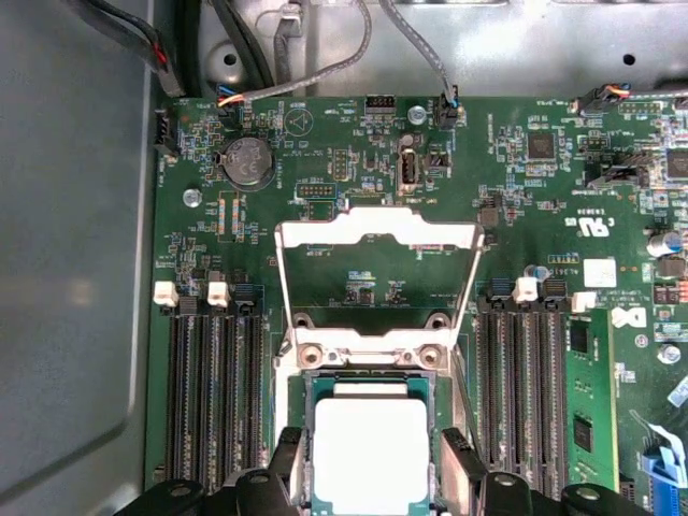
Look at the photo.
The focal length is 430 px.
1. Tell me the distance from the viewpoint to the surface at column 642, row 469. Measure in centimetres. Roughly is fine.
Its depth is about 17 cm.
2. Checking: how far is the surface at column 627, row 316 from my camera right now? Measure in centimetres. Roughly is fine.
17 cm, roughly.
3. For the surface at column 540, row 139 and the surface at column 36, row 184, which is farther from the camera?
The surface at column 540, row 139.
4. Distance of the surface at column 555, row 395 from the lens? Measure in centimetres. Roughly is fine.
Depth: 17 cm.
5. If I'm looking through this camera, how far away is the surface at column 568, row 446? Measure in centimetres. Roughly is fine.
Looks like 16 cm.
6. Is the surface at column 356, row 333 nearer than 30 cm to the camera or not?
Yes
